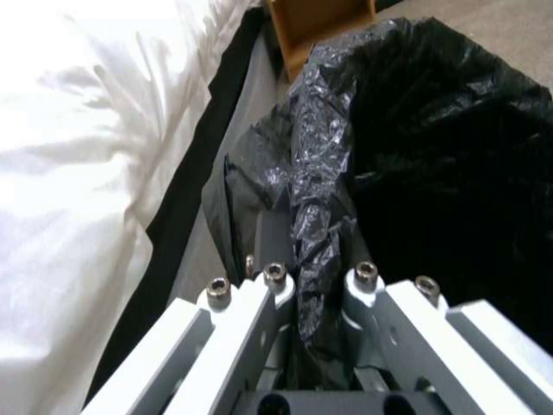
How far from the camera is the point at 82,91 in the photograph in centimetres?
33.3

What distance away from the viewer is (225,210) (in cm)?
16.1

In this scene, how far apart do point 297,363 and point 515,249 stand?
0.20 meters

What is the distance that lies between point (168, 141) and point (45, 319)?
29.0cm

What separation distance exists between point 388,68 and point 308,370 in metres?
0.12

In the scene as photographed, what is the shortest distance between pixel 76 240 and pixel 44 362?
86mm

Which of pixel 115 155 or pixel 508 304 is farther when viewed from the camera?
pixel 115 155

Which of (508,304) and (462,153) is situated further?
(508,304)

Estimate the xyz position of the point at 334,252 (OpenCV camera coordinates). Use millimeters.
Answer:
(20, 12, 97)

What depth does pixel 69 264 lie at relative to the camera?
272 mm

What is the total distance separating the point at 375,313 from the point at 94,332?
32.5 cm

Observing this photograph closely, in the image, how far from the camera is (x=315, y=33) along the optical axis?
1.36 metres

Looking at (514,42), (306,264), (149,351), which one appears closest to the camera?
(149,351)

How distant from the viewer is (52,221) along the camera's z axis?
0.870 feet

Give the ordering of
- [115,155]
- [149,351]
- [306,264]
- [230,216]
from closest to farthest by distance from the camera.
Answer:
[149,351]
[306,264]
[230,216]
[115,155]

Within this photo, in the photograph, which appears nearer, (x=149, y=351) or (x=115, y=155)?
(x=149, y=351)

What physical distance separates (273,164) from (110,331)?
0.30m

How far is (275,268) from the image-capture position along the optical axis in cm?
9.6

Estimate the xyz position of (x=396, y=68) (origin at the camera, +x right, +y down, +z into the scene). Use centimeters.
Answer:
(6.4, -5.5, 14.8)

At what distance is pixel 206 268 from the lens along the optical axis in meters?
0.57

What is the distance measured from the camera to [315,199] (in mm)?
106

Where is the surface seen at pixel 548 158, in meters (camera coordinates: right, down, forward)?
(0.165, -0.022, 0.168)

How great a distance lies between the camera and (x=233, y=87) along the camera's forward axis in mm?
890
